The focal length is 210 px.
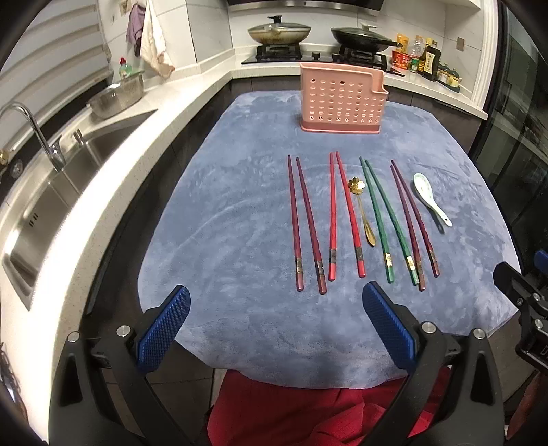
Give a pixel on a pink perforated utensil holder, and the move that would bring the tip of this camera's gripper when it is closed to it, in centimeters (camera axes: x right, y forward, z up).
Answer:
[340, 100], offset (13.1, 22.2, 27.8)

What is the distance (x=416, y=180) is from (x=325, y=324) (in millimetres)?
281

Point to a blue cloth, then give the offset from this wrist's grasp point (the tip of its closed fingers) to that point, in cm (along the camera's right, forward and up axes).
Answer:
(239, 213), offset (-5.0, 17.1, 4.9)

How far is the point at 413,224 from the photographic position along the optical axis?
10.60 inches

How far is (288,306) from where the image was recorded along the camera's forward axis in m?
0.22

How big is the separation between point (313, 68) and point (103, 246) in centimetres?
45.7

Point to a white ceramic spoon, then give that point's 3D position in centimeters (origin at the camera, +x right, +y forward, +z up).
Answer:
[429,197], at (26.2, 28.4, 4.3)

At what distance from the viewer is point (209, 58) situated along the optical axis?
0.73 meters

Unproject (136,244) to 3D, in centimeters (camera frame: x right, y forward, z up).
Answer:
(-24.7, 31.9, -3.8)

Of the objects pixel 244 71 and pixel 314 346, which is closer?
pixel 314 346

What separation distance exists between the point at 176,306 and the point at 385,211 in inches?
11.65

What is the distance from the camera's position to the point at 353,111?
1.220 feet

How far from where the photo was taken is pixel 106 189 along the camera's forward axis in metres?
0.26

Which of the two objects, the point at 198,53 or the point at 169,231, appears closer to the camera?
the point at 169,231

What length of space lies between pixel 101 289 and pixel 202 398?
59.8cm

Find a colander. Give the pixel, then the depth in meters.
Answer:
(118,94), 0.485 meters

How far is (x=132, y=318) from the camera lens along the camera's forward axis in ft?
0.95

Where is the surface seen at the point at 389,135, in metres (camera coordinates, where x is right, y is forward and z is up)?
(0.271, 0.412, 0.207)

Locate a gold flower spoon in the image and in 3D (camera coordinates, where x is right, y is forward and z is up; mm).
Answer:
[361,209], at (128, 292, 20)

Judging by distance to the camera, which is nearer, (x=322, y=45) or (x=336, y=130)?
(x=336, y=130)

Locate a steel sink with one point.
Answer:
[41,205]

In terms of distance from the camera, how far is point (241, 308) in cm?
22.3

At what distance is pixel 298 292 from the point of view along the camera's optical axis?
229 millimetres
